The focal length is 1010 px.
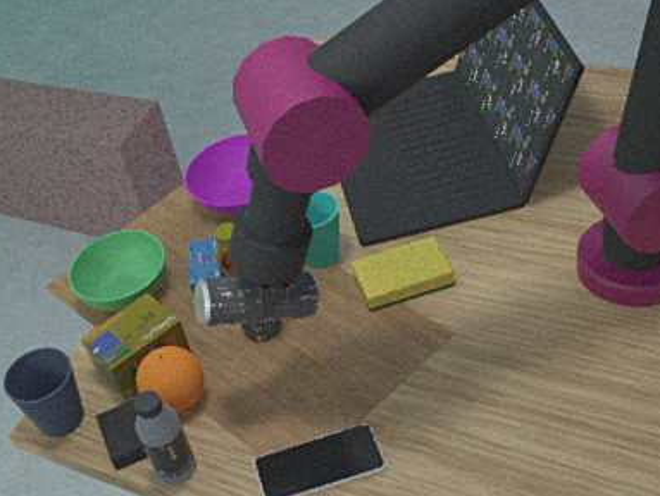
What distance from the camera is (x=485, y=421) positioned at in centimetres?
116.6

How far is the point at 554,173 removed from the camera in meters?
1.45

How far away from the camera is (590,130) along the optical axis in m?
1.50

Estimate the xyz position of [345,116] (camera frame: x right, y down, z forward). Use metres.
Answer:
(0.013, -0.117, 0.932)

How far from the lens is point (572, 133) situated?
1506mm

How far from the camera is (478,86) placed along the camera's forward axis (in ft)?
5.10

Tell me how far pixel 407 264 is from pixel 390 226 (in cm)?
9.7

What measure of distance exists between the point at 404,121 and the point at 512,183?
21.9 centimetres

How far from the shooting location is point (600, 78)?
1.59 metres

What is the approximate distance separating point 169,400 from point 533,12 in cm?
69.2

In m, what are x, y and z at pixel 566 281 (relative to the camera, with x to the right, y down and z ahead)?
(0.289, 0.044, 1.303)

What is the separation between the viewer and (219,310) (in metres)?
1.09

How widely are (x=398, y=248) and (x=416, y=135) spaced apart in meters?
0.26

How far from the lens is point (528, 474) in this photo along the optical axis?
1108 millimetres

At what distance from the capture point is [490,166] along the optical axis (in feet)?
4.80

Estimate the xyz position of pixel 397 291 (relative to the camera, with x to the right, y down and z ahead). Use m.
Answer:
(0.084, 0.056, 1.299)

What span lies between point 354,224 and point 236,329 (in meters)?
0.23
